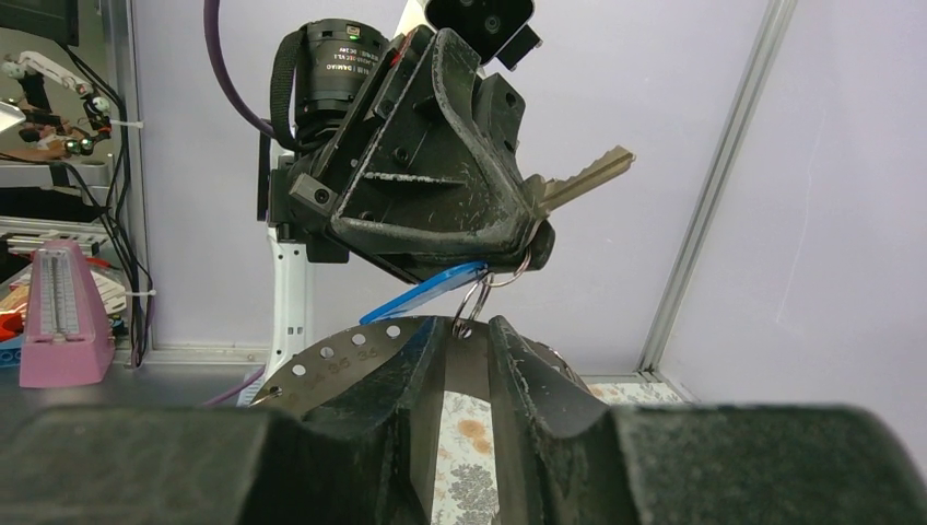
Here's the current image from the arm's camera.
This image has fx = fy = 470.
What is the separation between the fingertips and the blue tag @ (465, 273)? Reply in plain English. The distance from the fingertips to the blue tag @ (465, 273) is 17 mm.
how far from the silver key are the gripper tips right now
Reply in plain English. Distance from the claw tips to the silver key is estimated at 51 mm.
